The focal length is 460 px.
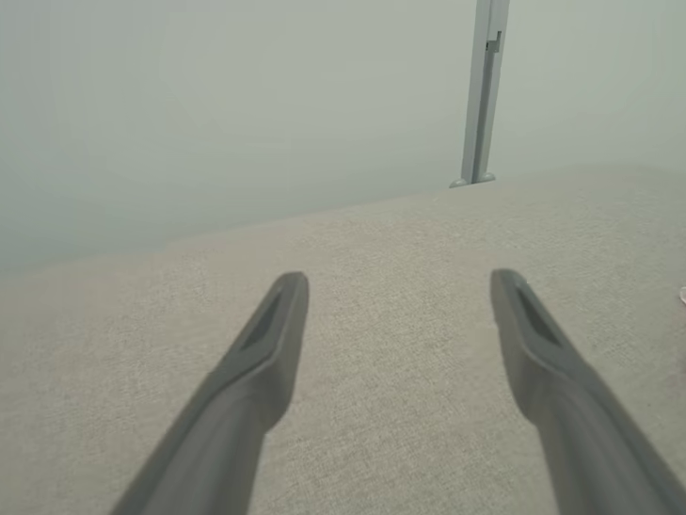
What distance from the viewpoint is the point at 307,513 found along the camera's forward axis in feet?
0.662

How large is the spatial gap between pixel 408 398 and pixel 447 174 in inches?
27.01

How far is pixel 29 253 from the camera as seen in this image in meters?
0.693

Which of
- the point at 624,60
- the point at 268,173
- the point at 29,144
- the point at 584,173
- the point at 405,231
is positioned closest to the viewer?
the point at 405,231

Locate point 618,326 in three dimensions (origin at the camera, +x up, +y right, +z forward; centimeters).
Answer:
(-4.8, 18.9, 29.4)

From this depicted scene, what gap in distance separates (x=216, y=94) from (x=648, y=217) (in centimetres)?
57.6

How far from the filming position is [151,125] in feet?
2.183

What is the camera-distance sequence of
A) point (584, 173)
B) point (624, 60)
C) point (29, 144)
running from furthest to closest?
point (624, 60), point (29, 144), point (584, 173)

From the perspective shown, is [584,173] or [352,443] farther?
[584,173]

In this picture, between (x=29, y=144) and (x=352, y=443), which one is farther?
(x=29, y=144)

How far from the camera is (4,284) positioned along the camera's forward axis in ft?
1.221

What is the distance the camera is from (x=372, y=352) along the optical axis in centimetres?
28.0

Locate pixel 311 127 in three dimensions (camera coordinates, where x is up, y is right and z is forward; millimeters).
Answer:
(206, -47, 740)

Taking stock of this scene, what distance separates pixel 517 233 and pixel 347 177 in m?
0.438

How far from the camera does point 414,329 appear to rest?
0.966 feet

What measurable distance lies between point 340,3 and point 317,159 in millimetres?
235

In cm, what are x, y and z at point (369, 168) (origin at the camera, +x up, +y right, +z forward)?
(15.7, 4.7, 80.8)

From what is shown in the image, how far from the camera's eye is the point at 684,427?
228mm

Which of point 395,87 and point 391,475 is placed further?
point 395,87

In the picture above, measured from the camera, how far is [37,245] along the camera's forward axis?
69.3cm

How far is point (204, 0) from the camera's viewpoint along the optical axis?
0.613m

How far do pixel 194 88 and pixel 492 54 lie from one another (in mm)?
498

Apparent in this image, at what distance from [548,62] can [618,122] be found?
0.276 m
